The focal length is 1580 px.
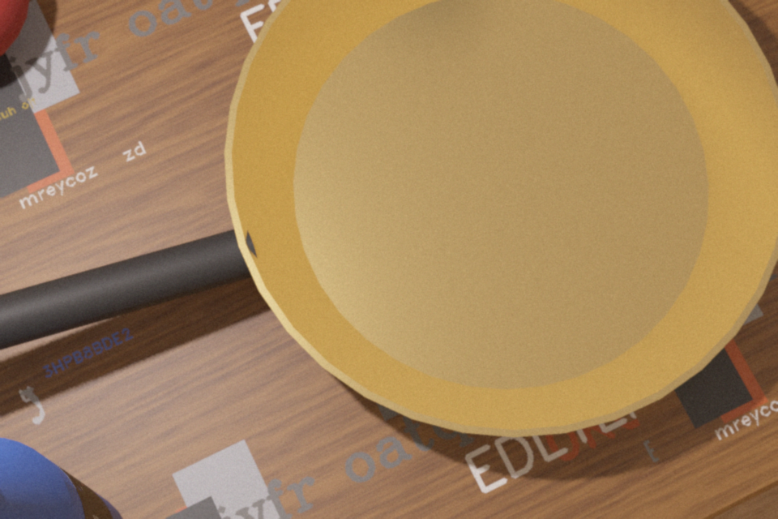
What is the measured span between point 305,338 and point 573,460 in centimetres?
12.9

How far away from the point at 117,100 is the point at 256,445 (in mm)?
171

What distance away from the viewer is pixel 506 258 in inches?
27.45

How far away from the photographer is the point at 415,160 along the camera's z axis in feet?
2.325

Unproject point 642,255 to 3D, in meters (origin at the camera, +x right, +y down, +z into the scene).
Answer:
(0.112, -0.002, 0.698)

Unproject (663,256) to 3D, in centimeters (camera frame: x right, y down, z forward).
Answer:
(12.1, -0.1, 69.8)

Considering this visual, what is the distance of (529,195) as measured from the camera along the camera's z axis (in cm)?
70.5

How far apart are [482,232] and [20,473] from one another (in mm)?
259

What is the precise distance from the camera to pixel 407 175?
70.7cm

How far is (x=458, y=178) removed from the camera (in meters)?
0.707

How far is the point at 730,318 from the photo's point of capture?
65.3 centimetres

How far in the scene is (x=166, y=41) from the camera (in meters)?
0.727

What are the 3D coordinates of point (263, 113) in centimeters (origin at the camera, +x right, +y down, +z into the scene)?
(-5.4, -6.3, 68.7)

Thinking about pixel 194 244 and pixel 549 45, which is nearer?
pixel 194 244

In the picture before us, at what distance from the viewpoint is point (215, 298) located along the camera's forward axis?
695 millimetres

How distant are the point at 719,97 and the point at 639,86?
0.125 ft

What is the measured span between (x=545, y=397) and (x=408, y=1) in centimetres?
19.4

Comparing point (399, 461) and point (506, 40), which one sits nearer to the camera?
point (399, 461)

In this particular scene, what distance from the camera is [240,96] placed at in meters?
0.672

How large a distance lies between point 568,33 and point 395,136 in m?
0.094
